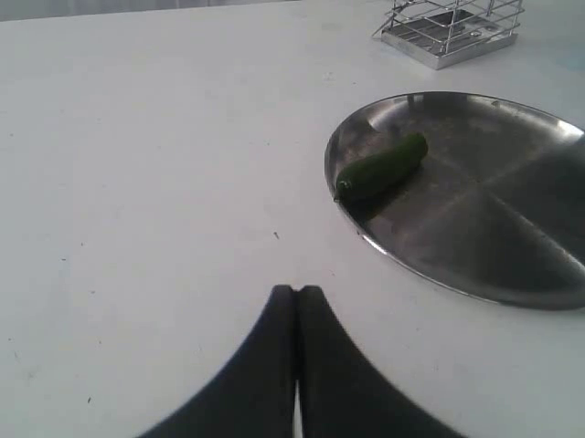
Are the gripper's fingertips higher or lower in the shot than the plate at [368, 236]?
In the shot, the gripper's fingertips appear lower than the plate at [368, 236].
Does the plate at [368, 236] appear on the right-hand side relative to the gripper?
Yep
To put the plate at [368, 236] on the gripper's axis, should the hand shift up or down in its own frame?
Shift down.
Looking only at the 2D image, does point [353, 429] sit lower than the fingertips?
Yep.
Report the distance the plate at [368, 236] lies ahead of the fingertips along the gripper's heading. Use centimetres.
19.0 centimetres ahead.
